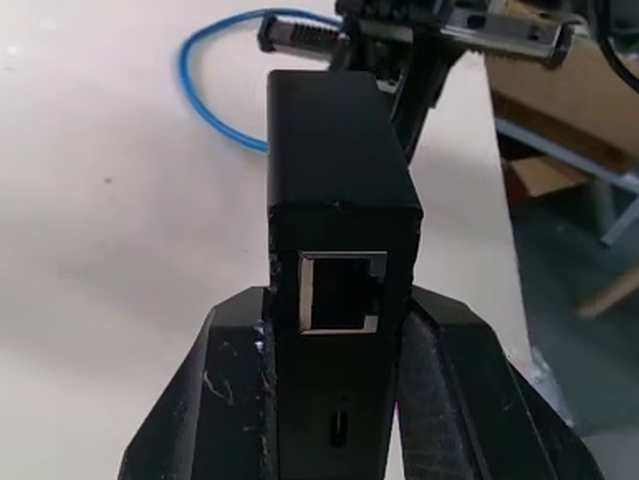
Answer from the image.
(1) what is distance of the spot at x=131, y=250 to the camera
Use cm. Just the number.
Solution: 26
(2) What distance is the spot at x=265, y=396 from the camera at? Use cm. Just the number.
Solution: 7
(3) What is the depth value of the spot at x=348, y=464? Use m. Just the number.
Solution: 0.10
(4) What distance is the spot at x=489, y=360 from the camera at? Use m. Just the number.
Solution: 0.07
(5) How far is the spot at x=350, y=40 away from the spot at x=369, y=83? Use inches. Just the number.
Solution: 6
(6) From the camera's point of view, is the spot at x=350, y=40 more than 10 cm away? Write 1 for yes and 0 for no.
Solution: 1
